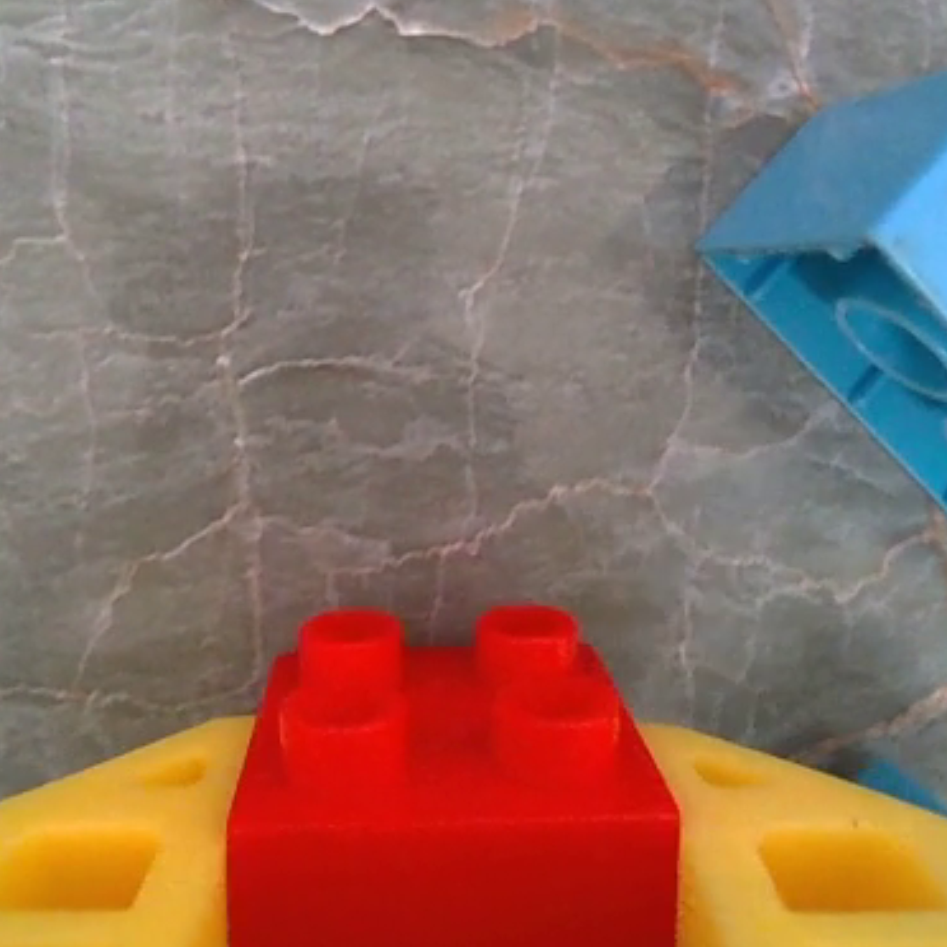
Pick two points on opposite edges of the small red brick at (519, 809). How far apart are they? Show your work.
True size: about 3.0 cm
Edges: (232, 809), (678, 809)
Apparent size = 678 - 232 = 446 px
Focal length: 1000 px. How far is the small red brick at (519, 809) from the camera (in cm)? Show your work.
Depth = focal length * true size / apparent size = 1000 * 3.0 / 446 = 6.7 cm
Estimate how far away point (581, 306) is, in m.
0.10
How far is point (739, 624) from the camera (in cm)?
10.6
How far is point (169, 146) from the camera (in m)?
0.09
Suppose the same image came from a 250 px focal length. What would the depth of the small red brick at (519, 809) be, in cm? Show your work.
Depth = focal length * true size / apparent size = 250 * 3.0 / 446 = 1.7 cm
